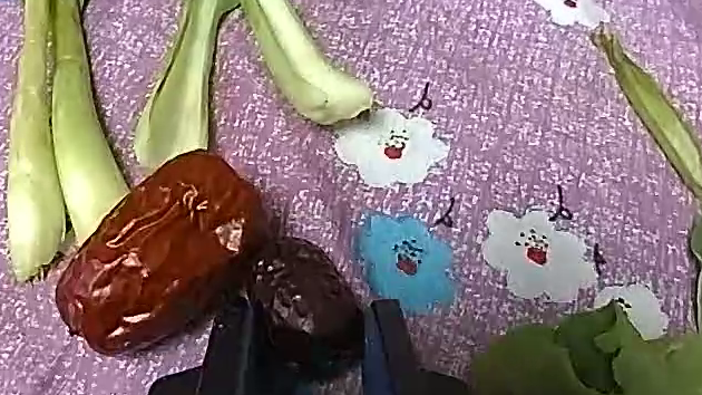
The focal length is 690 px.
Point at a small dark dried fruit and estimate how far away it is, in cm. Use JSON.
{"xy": [165, 254], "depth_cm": 11.8}
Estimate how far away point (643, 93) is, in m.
0.167
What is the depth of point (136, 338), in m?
0.118
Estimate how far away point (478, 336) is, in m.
0.130
